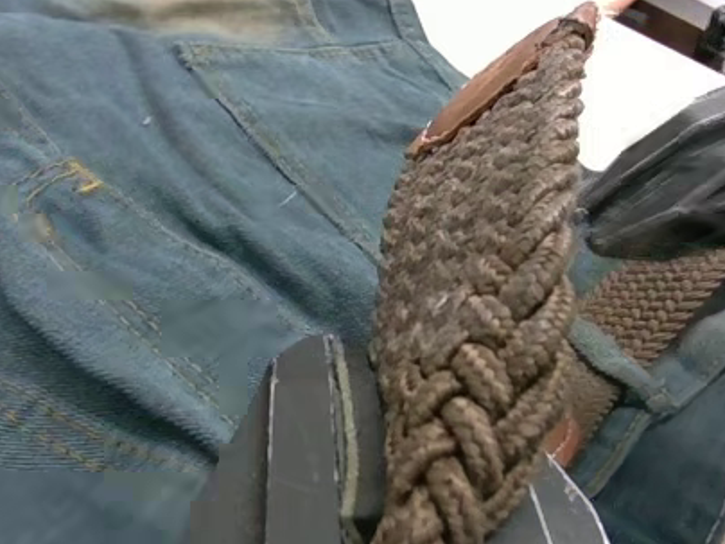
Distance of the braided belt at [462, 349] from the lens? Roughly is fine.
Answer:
6 centimetres
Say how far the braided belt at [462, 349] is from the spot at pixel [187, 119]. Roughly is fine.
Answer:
26 centimetres
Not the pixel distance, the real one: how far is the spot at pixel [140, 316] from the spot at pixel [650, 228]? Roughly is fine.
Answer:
14 centimetres
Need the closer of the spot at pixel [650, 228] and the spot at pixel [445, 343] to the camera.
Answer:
the spot at pixel [445, 343]
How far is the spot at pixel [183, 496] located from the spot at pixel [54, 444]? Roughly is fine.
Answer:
3 centimetres
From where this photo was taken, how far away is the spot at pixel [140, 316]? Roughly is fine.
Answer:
21 centimetres
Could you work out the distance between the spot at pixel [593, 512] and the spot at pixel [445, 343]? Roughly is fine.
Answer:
2 centimetres
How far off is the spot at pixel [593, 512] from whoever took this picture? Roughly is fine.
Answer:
6 centimetres
